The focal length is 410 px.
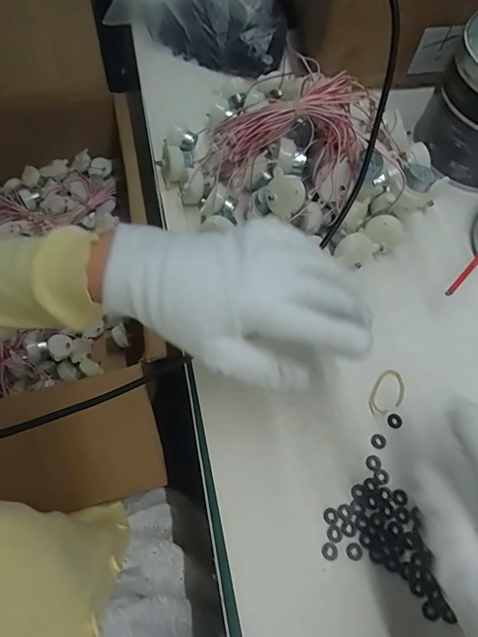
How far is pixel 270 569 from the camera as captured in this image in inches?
10.81

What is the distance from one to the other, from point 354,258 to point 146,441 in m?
0.30

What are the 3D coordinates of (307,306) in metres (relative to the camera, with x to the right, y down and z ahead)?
(0.040, -0.007, 0.254)

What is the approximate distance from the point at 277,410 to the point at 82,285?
16.9 centimetres

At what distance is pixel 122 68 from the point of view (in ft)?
1.82

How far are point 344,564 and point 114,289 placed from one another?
0.23 metres

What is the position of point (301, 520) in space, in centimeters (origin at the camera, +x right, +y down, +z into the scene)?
(4.1, 14.2, 28.7)

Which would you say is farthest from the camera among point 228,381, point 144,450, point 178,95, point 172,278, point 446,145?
point 178,95

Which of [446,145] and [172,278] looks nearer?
[172,278]

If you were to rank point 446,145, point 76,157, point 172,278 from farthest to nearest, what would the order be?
point 76,157
point 446,145
point 172,278

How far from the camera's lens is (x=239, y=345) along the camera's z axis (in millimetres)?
244

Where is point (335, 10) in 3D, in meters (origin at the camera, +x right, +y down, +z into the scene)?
(0.086, -0.287, 0.391)

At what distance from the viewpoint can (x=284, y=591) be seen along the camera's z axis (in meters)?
0.27

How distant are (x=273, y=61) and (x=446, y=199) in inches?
9.75

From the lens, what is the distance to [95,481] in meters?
0.44

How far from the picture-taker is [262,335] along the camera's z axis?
24.5cm

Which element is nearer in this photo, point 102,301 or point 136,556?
point 102,301

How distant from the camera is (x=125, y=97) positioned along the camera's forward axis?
59.0cm

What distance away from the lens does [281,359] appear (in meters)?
0.25

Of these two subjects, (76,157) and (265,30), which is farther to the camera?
(76,157)

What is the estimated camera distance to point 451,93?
385 mm

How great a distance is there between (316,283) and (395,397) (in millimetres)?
128

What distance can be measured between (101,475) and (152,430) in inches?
2.86
